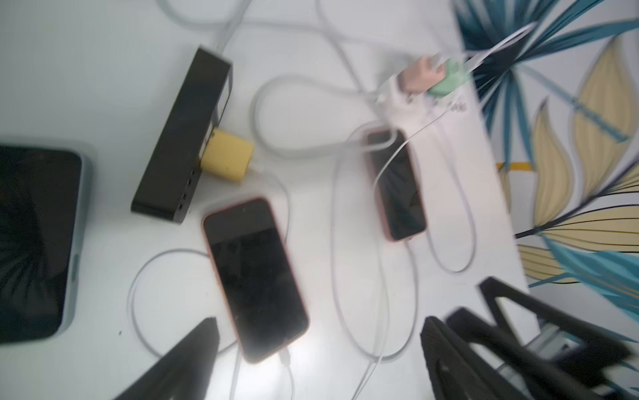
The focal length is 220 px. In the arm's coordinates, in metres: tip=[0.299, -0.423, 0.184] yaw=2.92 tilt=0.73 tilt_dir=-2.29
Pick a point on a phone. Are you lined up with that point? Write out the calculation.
Phone: at (247, 252)
Going straight down, the gripper lands at: (260, 272)
Offset right in the picture ≈ -0.015 m
Offset up in the picture ≈ 0.020 m
Picture right, in the arm's axes = (cos(yaw), sin(yaw)) = (cos(2.92), sin(2.92)) = (-0.976, 0.220)
Picture up, in the arm's axes = (-sin(yaw), cos(yaw)) = (-0.220, -0.976)
Move = offset right * picture right + offset up * picture up = -0.015 * (-0.976, 0.220) + 0.020 * (-0.220, -0.976) = (0.010, -0.023) m
Goal = tip + move = (0.299, -0.423) + (0.010, -0.023) = (0.309, -0.446) m
Distance to move = sqrt(0.010^2 + (-0.023)^2) = 0.025 m
Lined up (within 0.02 m)? 0.025 >= 0.02, so no
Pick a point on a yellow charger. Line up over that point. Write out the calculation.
Yellow charger: at (227, 154)
Going straight down, the gripper lands at: (260, 272)
Offset right in the picture ≈ -0.039 m
Offset up in the picture ≈ 0.111 m
Picture right, in the arm's axes = (cos(yaw), sin(yaw)) = (cos(2.92), sin(2.92)) = (-0.976, 0.220)
Picture up, in the arm's axes = (-sin(yaw), cos(yaw)) = (-0.220, -0.976)
Move = offset right * picture right + offset up * picture up = -0.039 * (-0.976, 0.220) + 0.111 * (-0.220, -0.976) = (0.014, -0.117) m
Goal = tip + move = (0.299, -0.423) + (0.014, -0.117) = (0.313, -0.540) m
Distance to move = sqrt(0.014^2 + (-0.117)^2) = 0.118 m
Already lined up (within 0.02 m)? 0.118 >= 0.02, so no
